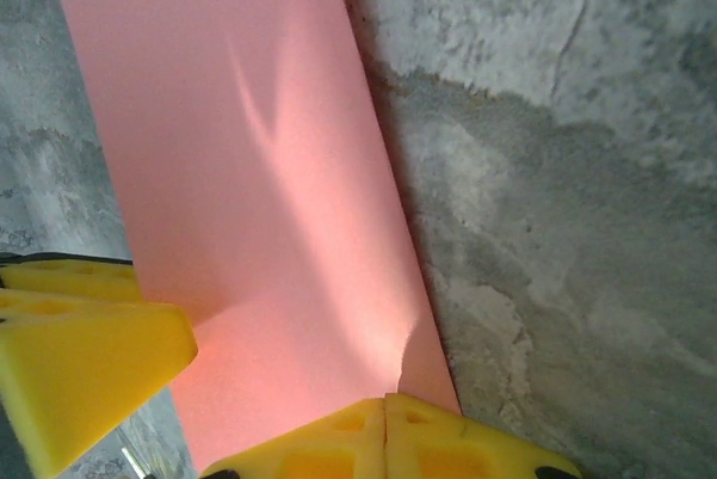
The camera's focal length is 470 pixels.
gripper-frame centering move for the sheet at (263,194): 26 mm left / 40 mm up
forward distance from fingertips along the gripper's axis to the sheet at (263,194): 22 mm
